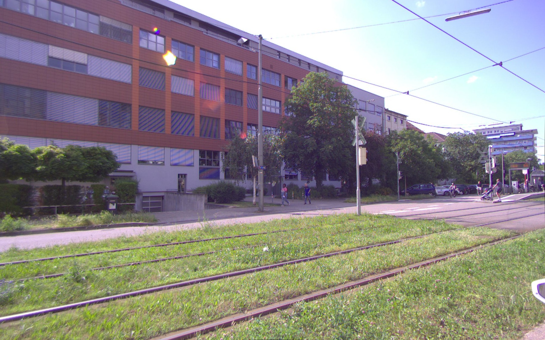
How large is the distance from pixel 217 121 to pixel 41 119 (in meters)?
18.1

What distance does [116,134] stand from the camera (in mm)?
29245

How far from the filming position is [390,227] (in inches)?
341

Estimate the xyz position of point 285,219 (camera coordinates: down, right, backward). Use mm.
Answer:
(1734, 424, -10606)

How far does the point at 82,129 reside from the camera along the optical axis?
2740 centimetres

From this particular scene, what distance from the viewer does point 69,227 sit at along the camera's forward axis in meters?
11.0

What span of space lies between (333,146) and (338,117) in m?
5.48

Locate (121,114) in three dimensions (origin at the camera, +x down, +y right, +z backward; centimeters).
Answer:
(-590, -1639, -2987)

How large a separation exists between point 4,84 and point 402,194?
134 ft

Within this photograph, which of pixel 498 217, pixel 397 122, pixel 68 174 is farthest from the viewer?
pixel 397 122

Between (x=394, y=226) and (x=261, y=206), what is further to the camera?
(x=261, y=206)

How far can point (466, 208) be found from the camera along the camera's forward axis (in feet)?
48.7

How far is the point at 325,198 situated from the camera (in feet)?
90.8

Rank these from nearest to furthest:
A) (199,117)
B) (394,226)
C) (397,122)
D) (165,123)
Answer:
(394,226) < (165,123) < (199,117) < (397,122)

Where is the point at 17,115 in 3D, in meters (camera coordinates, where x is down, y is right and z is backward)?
(-4.75, -22.46, -24.40)

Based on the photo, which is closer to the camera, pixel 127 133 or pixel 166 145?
pixel 127 133

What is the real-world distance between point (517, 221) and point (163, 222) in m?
13.5

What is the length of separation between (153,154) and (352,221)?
2769cm

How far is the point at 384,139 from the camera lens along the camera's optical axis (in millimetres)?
34942

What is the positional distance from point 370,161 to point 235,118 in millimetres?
18724

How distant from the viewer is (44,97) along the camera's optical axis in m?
25.8

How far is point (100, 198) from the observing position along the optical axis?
15028mm

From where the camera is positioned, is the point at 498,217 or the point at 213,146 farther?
the point at 213,146
